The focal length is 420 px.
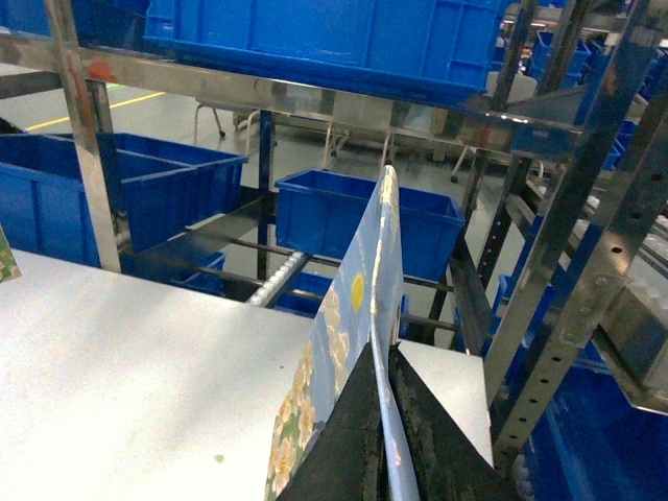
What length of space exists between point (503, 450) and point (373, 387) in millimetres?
807

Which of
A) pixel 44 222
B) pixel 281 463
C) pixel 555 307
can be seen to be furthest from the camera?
pixel 44 222

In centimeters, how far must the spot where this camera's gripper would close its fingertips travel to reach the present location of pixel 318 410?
6.6

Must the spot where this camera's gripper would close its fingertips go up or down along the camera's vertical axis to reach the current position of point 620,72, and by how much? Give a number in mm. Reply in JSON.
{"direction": "up", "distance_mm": 212}

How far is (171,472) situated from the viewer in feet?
1.426

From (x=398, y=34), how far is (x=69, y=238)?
0.692 metres

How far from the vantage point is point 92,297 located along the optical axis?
2.123ft

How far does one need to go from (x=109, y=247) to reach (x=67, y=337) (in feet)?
0.540

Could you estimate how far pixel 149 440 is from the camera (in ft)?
1.516

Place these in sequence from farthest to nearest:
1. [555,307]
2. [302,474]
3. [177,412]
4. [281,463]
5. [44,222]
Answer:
1. [44,222]
2. [555,307]
3. [177,412]
4. [281,463]
5. [302,474]

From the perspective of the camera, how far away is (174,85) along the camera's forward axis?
52.2 centimetres

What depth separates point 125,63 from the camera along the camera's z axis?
52.4cm

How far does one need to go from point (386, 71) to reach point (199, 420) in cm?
45.1

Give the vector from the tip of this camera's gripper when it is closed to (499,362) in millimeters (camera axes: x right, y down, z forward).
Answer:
(223, 131, 519)

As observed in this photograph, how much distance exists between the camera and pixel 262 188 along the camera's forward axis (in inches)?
52.54

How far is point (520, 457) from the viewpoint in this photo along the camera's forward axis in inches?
34.08

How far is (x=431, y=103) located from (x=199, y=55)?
0.297 m

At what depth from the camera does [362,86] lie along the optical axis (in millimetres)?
502

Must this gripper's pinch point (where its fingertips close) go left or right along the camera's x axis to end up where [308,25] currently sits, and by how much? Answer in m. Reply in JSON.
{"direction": "left", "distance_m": 0.046}

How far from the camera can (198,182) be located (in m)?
1.081

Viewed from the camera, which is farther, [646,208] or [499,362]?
[499,362]

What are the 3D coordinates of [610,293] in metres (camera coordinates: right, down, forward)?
(0.358, 0.047, 0.560)

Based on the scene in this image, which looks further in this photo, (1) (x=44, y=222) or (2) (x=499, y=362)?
(1) (x=44, y=222)

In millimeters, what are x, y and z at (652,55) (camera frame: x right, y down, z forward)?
(305, -201, 413)

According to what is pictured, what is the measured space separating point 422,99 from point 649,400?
444mm

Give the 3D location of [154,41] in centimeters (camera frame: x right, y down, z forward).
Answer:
(-22.8, -26.6, 50.9)
